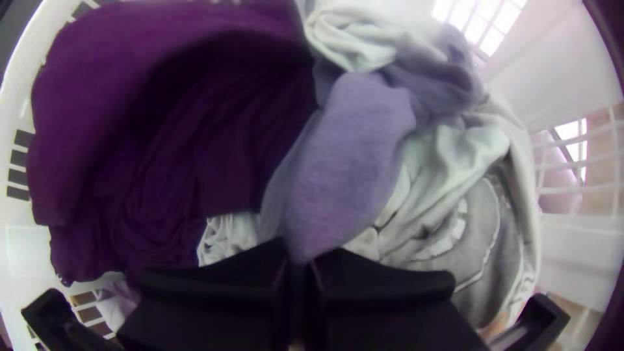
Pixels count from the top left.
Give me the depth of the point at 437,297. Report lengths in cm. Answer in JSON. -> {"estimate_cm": 3.7}
